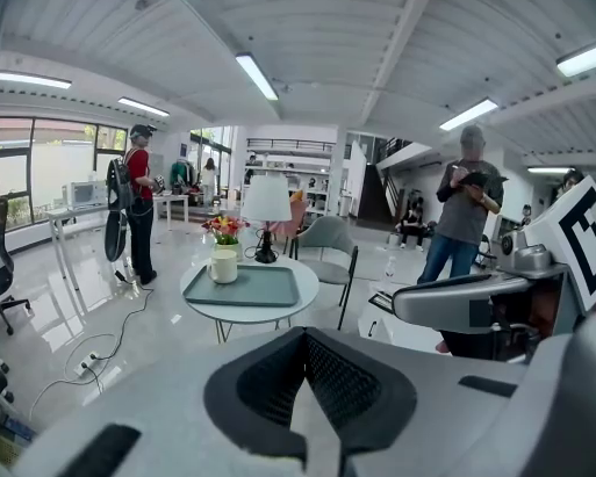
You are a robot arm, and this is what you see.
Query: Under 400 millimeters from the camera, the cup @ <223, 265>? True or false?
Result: false
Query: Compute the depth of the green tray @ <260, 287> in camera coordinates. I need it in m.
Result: 0.551 meters
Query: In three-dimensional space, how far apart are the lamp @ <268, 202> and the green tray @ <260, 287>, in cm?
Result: 30.6 centimeters
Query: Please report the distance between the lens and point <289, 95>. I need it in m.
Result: 2.833 meters
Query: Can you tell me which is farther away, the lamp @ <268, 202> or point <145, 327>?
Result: point <145, 327>
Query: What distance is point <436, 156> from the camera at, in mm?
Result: 4020 millimeters
